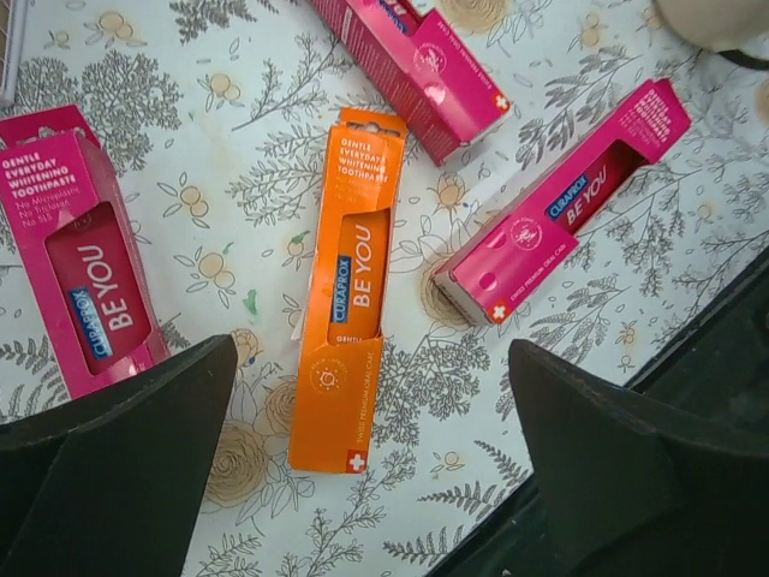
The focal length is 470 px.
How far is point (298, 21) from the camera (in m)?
0.251
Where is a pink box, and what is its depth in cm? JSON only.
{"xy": [498, 269], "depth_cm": 22.6}
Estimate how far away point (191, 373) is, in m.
0.115
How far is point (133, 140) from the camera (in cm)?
23.3
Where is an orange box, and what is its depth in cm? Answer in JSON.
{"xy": [340, 360], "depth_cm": 21.2}
